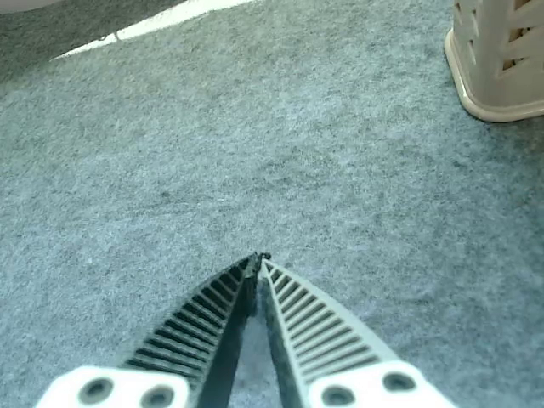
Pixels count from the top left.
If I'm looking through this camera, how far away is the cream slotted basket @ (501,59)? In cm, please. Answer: Close to 15.7 cm.
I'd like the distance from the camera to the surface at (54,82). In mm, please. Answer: The surface at (54,82) sits about 358 mm away.
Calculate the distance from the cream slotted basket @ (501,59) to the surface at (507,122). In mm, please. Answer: 37 mm
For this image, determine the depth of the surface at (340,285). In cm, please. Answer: It's roughly 17.5 cm from the lens.
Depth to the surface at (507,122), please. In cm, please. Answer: Approximately 18.3 cm.
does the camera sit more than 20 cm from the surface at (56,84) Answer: Yes
